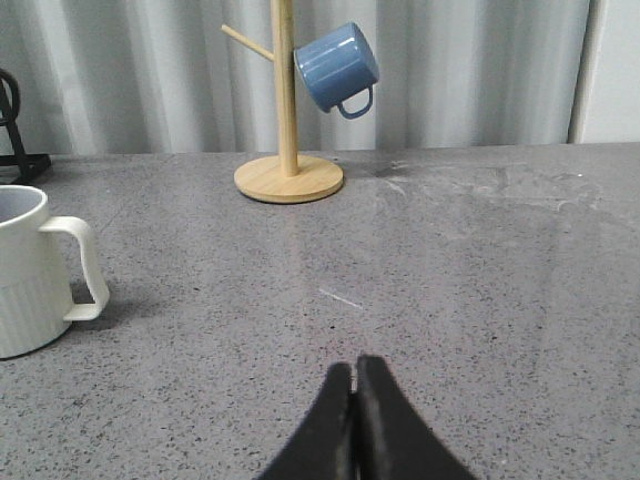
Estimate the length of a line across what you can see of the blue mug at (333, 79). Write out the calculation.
Physical span ≈ 7.7 cm
Edge pixels: (310, 92), (374, 59)
Span in the image = sqrt((374 - 310)^2 + (92 - 59)^2) = 72 px
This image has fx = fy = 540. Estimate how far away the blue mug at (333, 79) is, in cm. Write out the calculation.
Distance from the camera = focal length * physical span / span in the image = 540 * 7.7 / 72 = 57.8 cm
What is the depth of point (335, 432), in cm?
8.4
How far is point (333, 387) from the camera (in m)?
0.099
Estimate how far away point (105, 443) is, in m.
0.303
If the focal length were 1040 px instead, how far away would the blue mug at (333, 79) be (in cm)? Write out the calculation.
Distance from the camera = focal length * physical span / span in the image = 1040 * 7.7 / 72 = 111.2 cm
